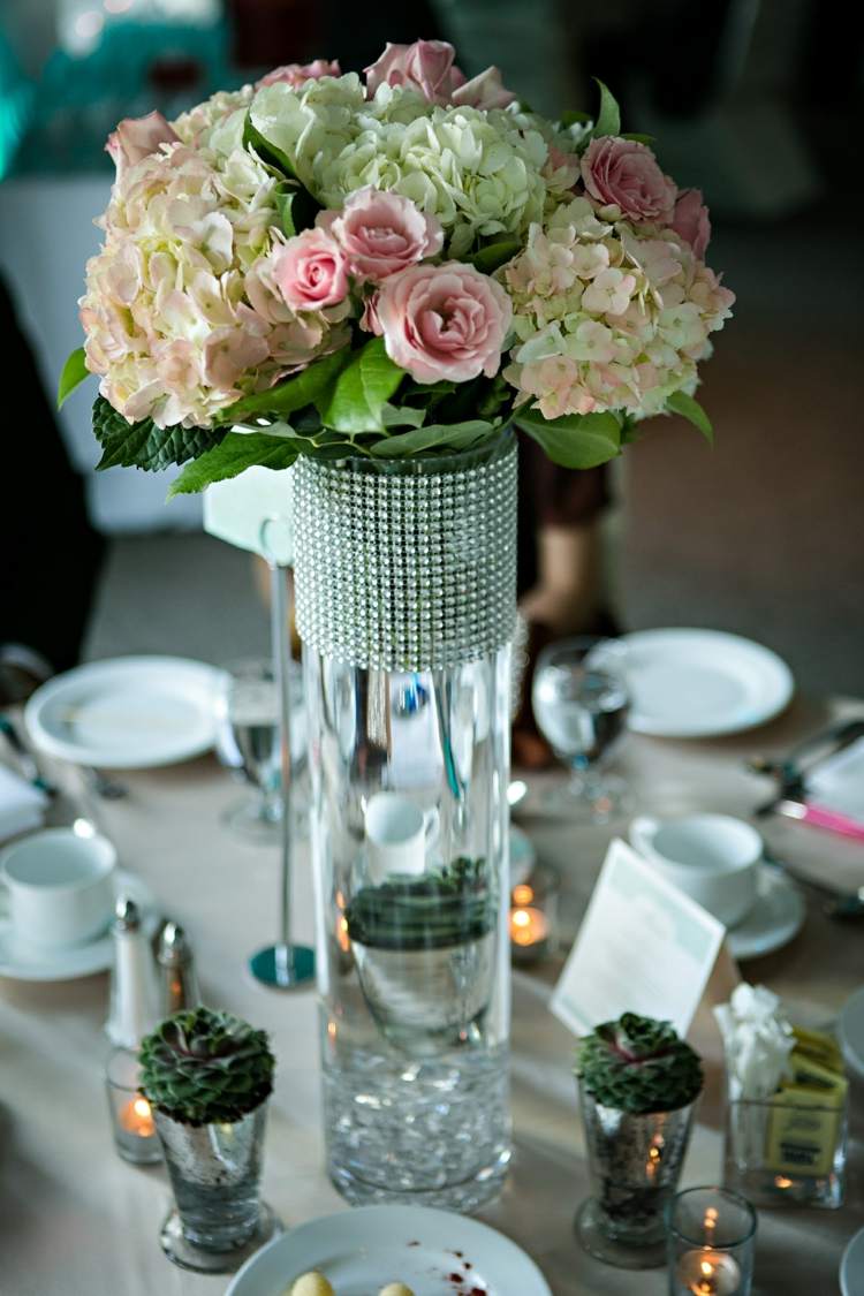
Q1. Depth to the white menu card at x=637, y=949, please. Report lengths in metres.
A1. 1.802 metres

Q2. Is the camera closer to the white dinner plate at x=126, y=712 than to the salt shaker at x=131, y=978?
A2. no

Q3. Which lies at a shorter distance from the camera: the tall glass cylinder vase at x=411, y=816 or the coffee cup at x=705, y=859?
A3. the tall glass cylinder vase

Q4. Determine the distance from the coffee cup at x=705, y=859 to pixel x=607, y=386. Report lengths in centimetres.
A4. 59.1 centimetres

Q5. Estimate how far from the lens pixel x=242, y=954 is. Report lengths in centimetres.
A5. 191.3 centimetres

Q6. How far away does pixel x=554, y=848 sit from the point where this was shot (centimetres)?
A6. 205.4 centimetres

